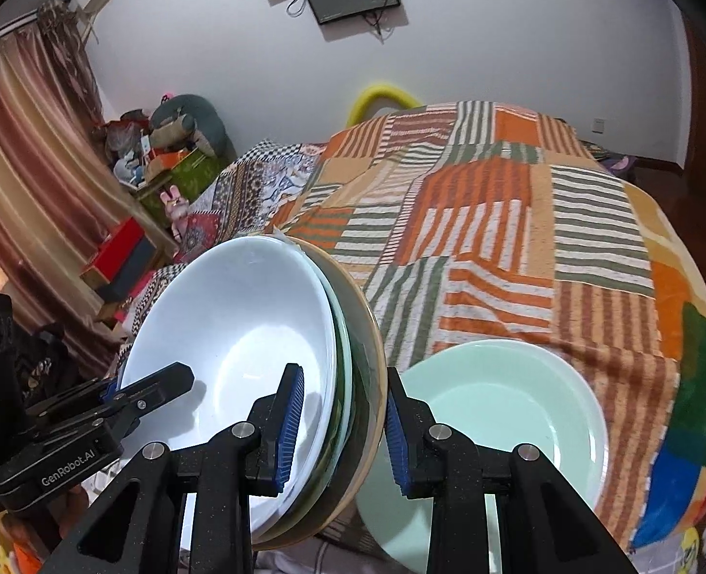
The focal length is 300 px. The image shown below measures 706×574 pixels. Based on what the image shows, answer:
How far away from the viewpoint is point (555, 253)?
0.273 m

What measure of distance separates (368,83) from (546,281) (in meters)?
1.411

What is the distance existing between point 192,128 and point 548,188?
1.672m

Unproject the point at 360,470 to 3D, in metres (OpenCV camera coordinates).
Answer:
(0.003, 0.060, 0.085)

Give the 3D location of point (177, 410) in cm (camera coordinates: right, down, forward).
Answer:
(-10.5, 7.3, 14.6)

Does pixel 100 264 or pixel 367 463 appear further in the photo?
pixel 100 264

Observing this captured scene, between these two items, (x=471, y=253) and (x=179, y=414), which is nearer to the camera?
(x=179, y=414)

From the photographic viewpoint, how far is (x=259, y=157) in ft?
3.004

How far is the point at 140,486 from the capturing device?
0.047 m

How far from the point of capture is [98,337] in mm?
1183

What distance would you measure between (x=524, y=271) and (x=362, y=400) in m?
0.255

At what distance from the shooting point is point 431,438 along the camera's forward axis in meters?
0.073

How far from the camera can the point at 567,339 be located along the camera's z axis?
0.201m

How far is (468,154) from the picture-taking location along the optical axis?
52.6cm

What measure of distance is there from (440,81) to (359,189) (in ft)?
3.769

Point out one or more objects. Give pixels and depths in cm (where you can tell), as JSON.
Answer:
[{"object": "striped curtain", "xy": [22, 184]}, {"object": "mint green plate", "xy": [505, 416], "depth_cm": 19.2}]

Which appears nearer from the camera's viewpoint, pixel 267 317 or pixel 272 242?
pixel 272 242

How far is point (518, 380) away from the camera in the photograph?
20.1 centimetres
